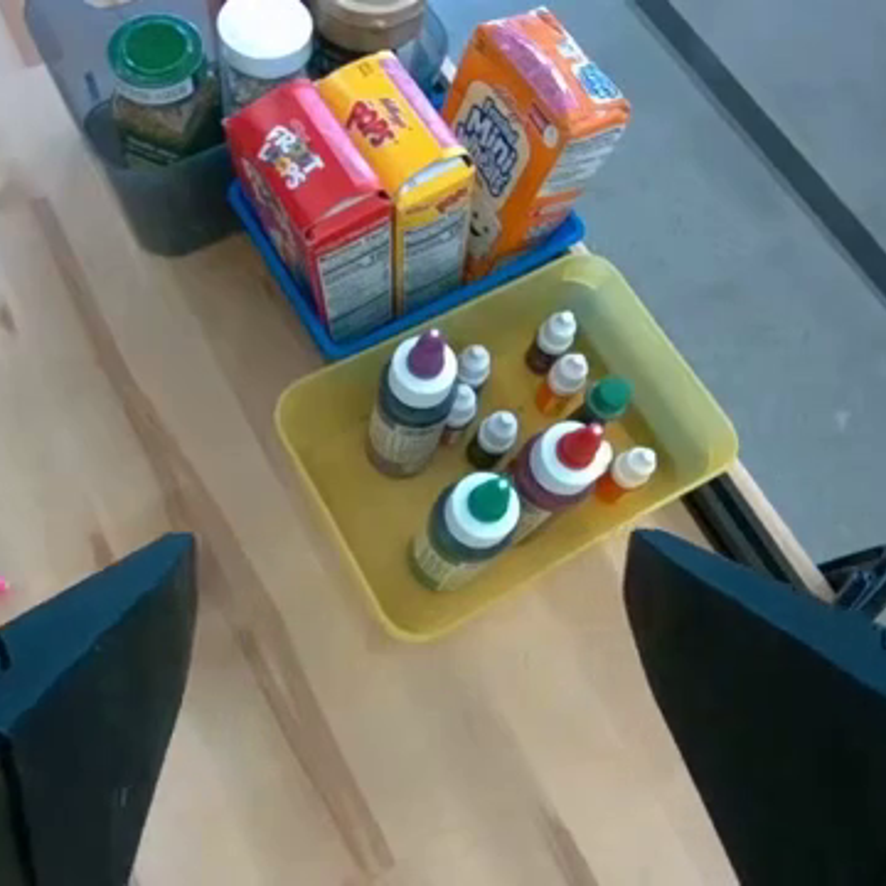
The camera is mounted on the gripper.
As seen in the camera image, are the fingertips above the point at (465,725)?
yes

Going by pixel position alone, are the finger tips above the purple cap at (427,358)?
no

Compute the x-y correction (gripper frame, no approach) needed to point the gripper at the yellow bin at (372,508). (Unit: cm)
left: 0.1; down: 12.0

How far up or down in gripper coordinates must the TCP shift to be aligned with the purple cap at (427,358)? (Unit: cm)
down: 2.6

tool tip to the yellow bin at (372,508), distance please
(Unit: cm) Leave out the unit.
30.1

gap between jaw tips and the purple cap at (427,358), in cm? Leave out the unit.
21.9

